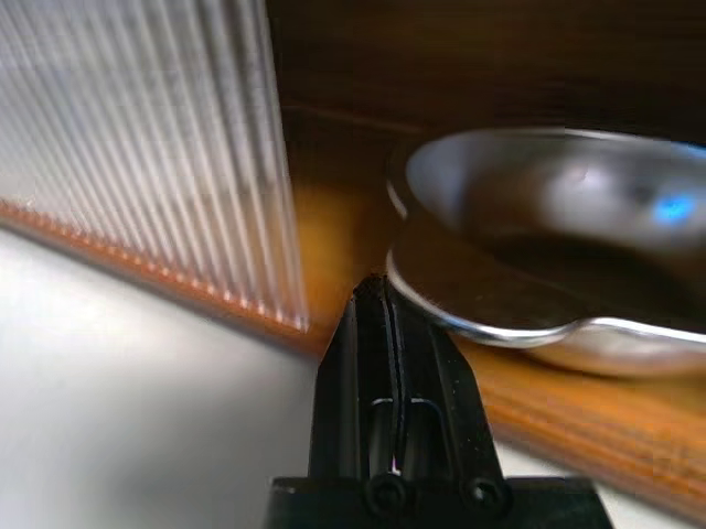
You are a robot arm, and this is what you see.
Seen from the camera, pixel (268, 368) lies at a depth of 15.4 cm.
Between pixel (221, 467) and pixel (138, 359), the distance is 5.6 cm.
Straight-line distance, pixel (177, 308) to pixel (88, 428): 5.1 cm.
